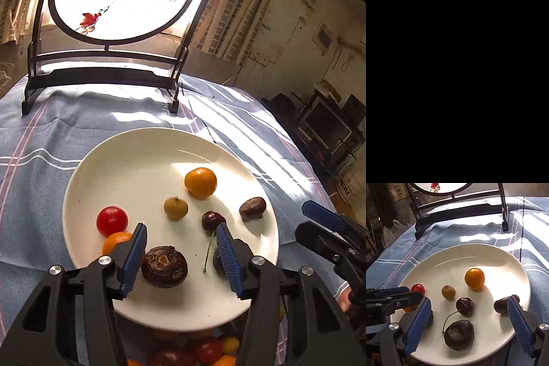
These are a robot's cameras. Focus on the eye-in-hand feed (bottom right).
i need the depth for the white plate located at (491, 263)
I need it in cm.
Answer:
Depth: 28.6 centimeters.
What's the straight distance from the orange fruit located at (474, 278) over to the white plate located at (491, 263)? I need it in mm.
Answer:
Just about 67 millimeters.
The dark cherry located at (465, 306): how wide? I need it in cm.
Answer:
Around 3.1 centimeters, I'd say.
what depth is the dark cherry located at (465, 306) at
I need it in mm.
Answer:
It's roughly 207 millimeters from the lens.
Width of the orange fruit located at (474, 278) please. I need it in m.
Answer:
Approximately 0.037 meters.
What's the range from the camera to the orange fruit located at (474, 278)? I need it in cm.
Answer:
It's 23.6 centimeters away.
